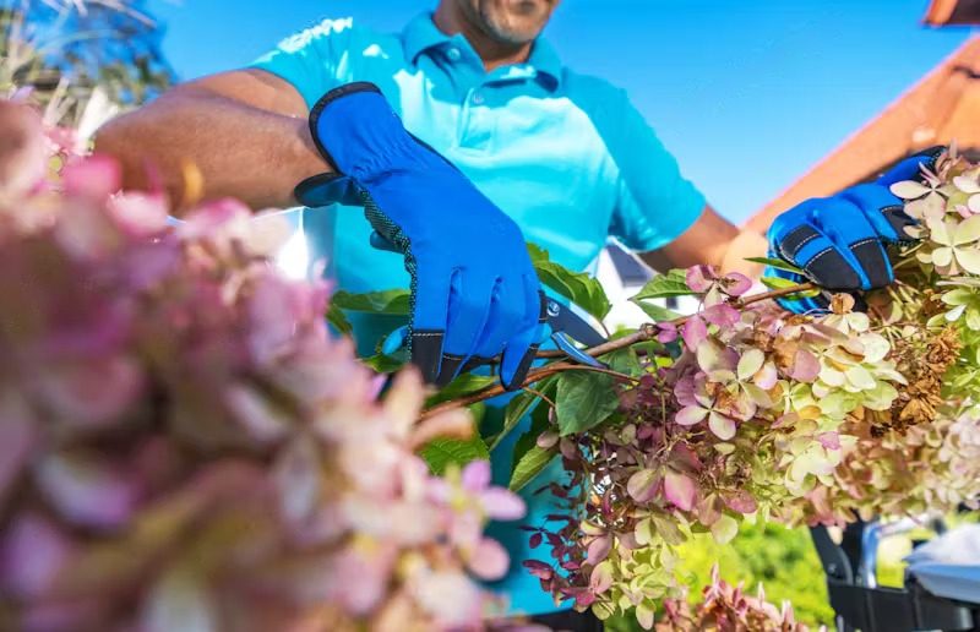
<question>Between the pruning shears near (555, 322) and the turquoise polo shirt, which is nearer the lens? Format: JSON</question>
<answer>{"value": "pruning shears"}</answer>
<question>Work out how far the blue gardening glove near (433, 237) is from the camera's viewpoint. [cm] Format: JSON</question>
<answer>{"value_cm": 62.6}</answer>
<question>If I'm looking through this camera, how far away is the spot at (407, 398)? [cm] Format: JSON</question>
<answer>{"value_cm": 35.2}</answer>
